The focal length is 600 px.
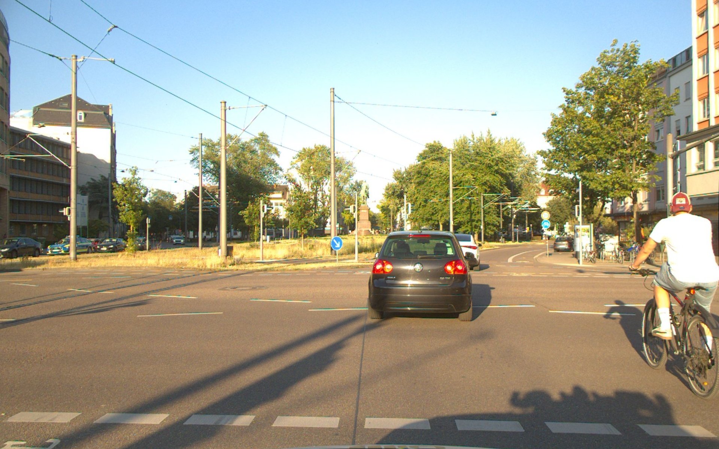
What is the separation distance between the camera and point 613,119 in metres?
41.9

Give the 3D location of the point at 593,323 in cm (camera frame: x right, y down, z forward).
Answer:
(380, 162, 1007)

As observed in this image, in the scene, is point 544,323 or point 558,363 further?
point 544,323

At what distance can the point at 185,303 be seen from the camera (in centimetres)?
1290

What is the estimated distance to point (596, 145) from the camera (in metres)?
40.5

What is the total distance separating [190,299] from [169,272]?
10.1m

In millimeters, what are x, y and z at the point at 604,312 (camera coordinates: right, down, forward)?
(4360, 1596, 11046)

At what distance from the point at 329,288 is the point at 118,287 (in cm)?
613

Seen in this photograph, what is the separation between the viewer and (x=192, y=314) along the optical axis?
1096cm

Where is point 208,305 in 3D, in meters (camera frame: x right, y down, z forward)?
(-3.21, 1.65, 12.41)

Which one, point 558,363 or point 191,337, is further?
point 191,337

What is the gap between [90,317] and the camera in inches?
427

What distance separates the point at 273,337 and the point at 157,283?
36.3 ft

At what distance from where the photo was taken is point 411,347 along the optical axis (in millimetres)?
7708

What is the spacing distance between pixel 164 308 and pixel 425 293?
5558 mm

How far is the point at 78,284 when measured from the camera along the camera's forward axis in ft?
58.7

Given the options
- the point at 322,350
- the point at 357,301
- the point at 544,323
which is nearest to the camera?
the point at 322,350

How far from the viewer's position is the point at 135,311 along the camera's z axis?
11.5 metres

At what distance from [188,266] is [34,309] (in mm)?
14400

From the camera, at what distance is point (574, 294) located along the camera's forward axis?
14.0 m

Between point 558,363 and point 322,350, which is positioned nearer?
point 558,363

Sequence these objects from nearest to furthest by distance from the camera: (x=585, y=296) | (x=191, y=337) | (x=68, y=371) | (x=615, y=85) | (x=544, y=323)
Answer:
(x=68, y=371)
(x=191, y=337)
(x=544, y=323)
(x=585, y=296)
(x=615, y=85)

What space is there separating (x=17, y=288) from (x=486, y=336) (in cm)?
1383
